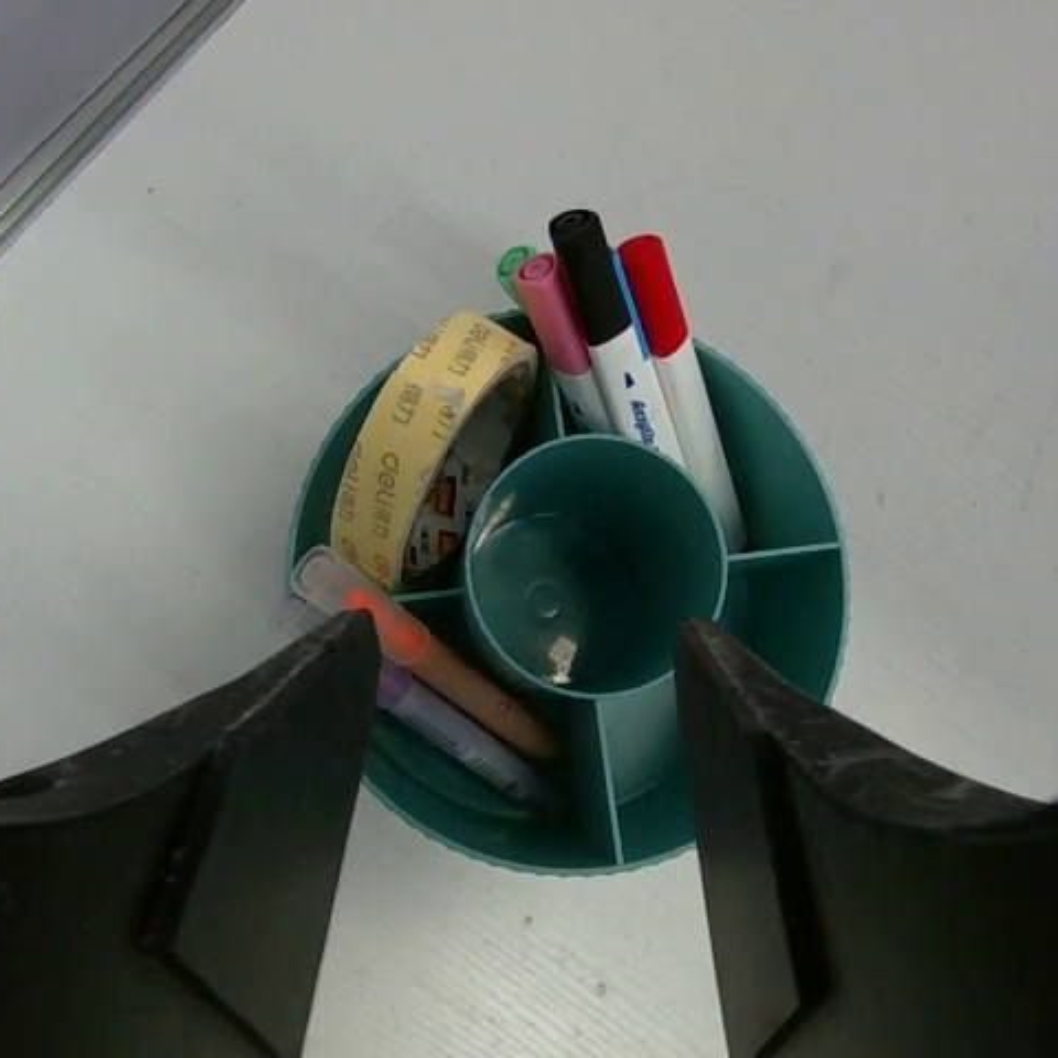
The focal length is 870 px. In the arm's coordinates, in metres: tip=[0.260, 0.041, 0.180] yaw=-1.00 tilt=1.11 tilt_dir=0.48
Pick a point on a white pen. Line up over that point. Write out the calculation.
White pen: pixel (627, 380)
Where the gripper would land: (486, 661)
Offset right in the image ≈ 0.034 m
Offset up in the image ≈ 0.071 m
Image right, in the arm's axes = (cos(yaw), sin(yaw)) = (cos(-1.00), sin(-1.00)) = (0.540, -0.841)
Image up, in the arm's axes = (-sin(yaw), cos(yaw)) = (0.841, 0.540)
Move = offset right · image right + offset up · image up = 0.034 · (0.540, -0.841) + 0.071 · (0.841, 0.540) = (0.078, 0.010) m
Goal = tip + move = (0.260, 0.041) + (0.078, 0.010) = (0.338, 0.051) m
Length of the move = √(0.078² + 0.010²) = 0.079 m
Lined up before moving (within 0.02 m)? 0.079 ≥ 0.02, so no
